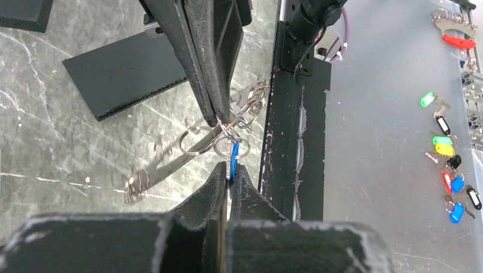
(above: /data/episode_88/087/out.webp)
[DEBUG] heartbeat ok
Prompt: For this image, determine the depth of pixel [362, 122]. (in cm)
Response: 52.4 cm

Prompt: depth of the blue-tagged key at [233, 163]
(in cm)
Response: 13.1 cm

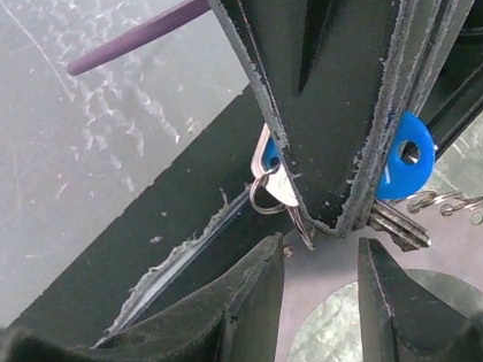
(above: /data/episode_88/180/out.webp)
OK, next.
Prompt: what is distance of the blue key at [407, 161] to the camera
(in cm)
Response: 11.6 cm

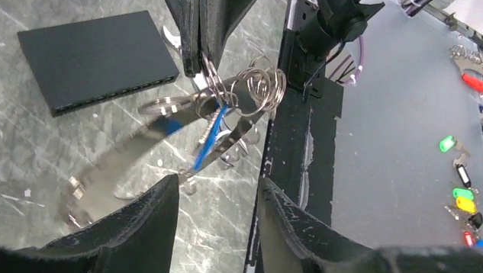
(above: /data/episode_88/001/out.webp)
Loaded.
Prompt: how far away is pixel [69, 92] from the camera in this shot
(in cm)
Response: 36.4 cm

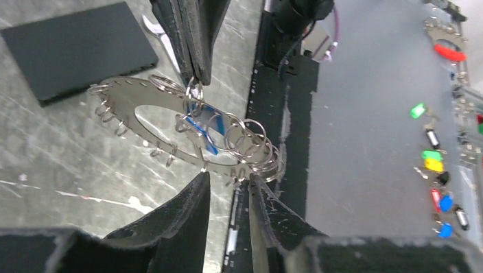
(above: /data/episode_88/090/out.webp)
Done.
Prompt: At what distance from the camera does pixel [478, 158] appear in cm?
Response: 66.3 cm

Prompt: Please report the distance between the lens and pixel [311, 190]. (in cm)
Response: 47.2 cm

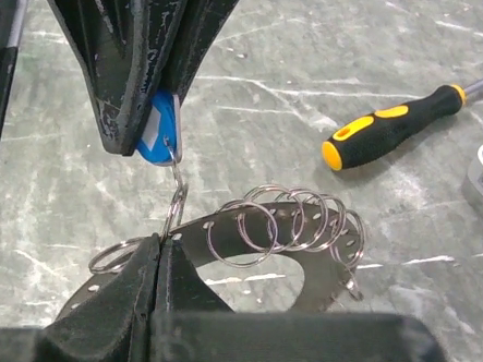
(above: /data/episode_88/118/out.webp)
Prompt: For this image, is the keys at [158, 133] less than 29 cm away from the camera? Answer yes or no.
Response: yes

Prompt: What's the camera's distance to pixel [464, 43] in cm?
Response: 38.2 cm

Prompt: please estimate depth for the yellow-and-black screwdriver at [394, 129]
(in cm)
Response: 31.8 cm

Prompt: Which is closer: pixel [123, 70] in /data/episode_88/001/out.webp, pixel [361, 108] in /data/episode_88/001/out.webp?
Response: pixel [123, 70] in /data/episode_88/001/out.webp

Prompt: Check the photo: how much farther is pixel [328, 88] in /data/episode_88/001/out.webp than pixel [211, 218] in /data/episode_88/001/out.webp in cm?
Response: 16.4 cm

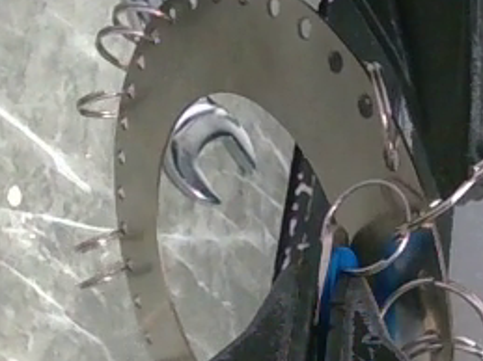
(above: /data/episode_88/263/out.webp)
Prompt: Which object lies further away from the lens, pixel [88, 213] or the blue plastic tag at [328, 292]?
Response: pixel [88, 213]

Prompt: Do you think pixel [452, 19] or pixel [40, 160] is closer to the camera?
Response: pixel [452, 19]

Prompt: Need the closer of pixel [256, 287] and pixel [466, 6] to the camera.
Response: pixel [466, 6]

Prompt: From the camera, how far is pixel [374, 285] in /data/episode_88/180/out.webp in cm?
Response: 9.9 cm

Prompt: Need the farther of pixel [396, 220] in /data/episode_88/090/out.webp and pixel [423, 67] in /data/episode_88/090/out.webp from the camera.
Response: pixel [423, 67] in /data/episode_88/090/out.webp

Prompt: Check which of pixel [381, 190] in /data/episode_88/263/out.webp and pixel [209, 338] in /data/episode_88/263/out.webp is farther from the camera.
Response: pixel [209, 338] in /data/episode_88/263/out.webp

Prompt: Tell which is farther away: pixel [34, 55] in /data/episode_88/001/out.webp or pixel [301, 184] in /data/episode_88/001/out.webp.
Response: pixel [301, 184] in /data/episode_88/001/out.webp

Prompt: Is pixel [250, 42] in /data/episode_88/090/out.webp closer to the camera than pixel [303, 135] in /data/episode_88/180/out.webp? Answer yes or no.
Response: no

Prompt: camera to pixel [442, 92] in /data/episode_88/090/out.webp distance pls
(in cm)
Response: 69.3 cm

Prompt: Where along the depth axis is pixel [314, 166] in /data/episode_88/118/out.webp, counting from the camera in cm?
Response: 33.8 cm

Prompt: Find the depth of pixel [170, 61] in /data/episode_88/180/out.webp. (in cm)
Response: 35.2 cm

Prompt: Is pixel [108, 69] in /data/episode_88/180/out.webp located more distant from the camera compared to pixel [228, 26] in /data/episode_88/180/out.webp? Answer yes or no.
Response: yes

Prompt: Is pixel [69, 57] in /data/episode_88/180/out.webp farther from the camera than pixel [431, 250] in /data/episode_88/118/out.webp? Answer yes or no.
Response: yes

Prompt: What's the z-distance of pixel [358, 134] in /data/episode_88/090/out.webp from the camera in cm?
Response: 54.8 cm

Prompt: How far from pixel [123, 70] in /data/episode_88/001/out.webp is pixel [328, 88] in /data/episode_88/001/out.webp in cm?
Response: 33.7 cm

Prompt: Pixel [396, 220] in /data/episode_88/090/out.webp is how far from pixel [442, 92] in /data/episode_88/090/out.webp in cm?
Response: 36.3 cm

